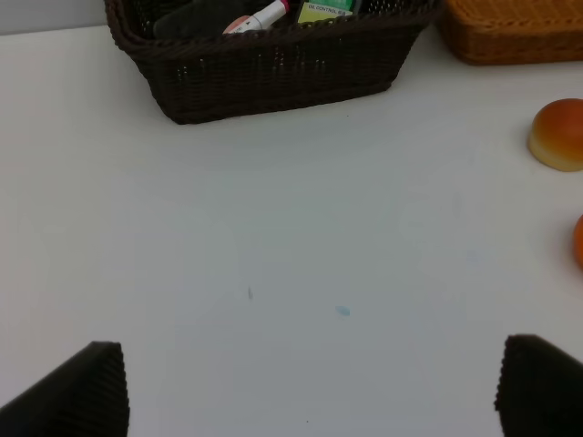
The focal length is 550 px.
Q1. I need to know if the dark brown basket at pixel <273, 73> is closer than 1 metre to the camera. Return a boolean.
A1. True

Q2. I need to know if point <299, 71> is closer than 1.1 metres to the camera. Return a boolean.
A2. True

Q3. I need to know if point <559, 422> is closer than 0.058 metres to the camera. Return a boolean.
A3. False

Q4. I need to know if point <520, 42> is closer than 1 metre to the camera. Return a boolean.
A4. True

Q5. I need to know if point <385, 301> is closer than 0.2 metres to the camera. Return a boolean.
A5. False

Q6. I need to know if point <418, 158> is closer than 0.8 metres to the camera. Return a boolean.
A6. True

